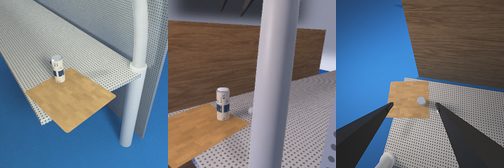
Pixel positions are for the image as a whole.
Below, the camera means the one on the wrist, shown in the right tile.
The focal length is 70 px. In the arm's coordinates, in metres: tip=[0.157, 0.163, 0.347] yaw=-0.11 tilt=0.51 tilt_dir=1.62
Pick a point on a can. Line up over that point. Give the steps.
Can: pixel (421, 101)
Going straight down, the gripper lands at: (422, 107)
Gap right in the image: about -0.002 m
Gap up in the image: about 0.036 m
Image right, in the arm's axes = (cos(yaw), sin(yaw)) = (cos(-0.11), sin(-0.11)) = (0.994, -0.110)
Image up, in the arm's axes = (-sin(yaw), cos(yaw)) = (0.110, 0.994)
Move = gap right * image right + gap up * image up = -0.002 * (0.994, -0.110) + 0.036 * (0.110, 0.994) = (0.002, 0.036) m
Goal = tip + move = (0.157, 0.163) + (0.002, 0.036) = (0.159, 0.199) m
Length of the move = sqrt(0.002^2 + 0.036^2) = 0.036 m
Lined up to begin with (within 0.02 m)? 0.036 >= 0.02, so no
